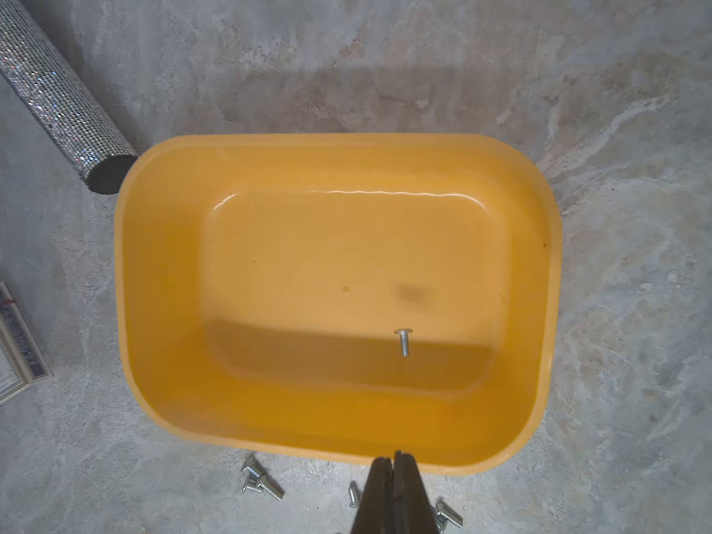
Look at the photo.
In gripper coordinates, how is the glittery silver tube at (35, 71) offset from the fingertips?
left: 9.6 inches; up: 4.2 inches; forward: 7.8 inches
In gripper coordinates, how is the yellow storage box at (127, 275) offset from the fingertips?
left: 6.3 inches; up: 0.1 inches; forward: 4.5 inches
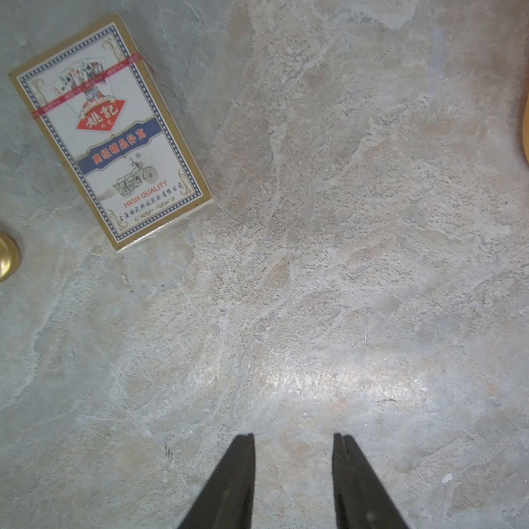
In gripper coordinates, how is the playing-card pack at (110, 132) offset from the fingertips?
left: 3.6 inches; up: 3.2 inches; forward: 3.7 inches
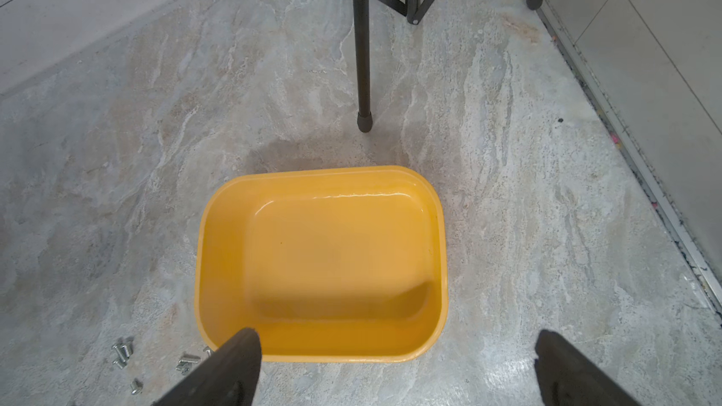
In gripper coordinates, how is the yellow storage box at (336, 346) offset from the fingertips?
left: 2.4 inches; down: 6.9 inches; forward: 4.8 inches
